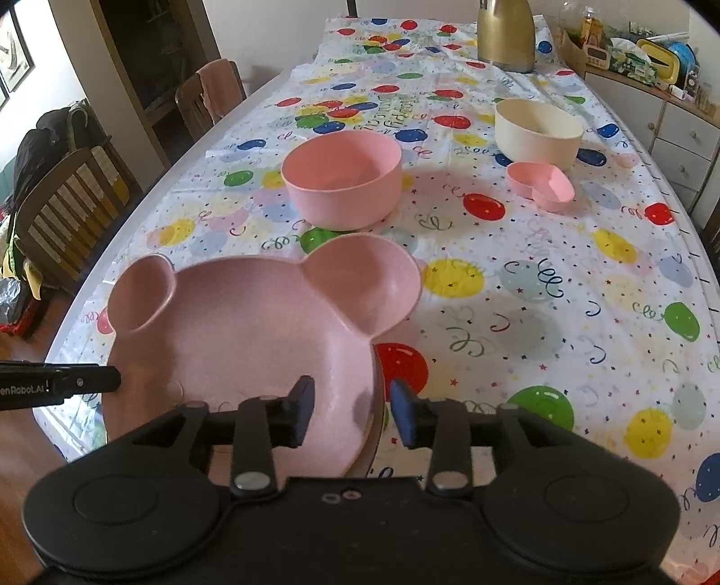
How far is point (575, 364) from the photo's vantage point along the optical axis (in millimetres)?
206

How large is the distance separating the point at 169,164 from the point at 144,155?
10.44 inches

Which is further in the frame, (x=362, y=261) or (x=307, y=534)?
(x=362, y=261)

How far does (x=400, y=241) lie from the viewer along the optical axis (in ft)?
0.965

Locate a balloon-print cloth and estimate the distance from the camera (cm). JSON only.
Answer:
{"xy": [562, 315], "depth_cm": 23.0}

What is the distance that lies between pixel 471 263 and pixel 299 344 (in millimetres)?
164

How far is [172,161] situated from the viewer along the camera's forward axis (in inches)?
85.17

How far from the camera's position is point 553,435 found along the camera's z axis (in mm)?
69

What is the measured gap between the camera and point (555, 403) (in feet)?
0.635

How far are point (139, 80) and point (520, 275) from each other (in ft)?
11.552

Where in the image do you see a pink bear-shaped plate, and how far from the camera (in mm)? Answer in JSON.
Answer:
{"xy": [234, 324], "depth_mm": 210}

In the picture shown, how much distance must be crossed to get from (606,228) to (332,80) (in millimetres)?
612

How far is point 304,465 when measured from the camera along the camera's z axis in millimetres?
150

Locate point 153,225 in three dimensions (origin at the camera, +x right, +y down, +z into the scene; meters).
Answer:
(-0.274, -0.112, 0.391)

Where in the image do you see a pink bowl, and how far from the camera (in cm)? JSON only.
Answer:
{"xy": [341, 179], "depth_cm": 35.1}

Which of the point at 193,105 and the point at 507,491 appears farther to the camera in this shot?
the point at 193,105

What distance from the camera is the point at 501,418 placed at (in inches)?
3.21

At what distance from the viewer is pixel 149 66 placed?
83.32 inches

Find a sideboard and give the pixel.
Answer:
(665, 126)

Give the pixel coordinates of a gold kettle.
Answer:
[506, 32]

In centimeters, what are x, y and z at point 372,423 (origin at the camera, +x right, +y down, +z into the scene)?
(0.9, 5.3, 14.7)

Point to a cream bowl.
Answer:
[535, 131]

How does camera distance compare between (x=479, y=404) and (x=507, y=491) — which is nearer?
(x=507, y=491)
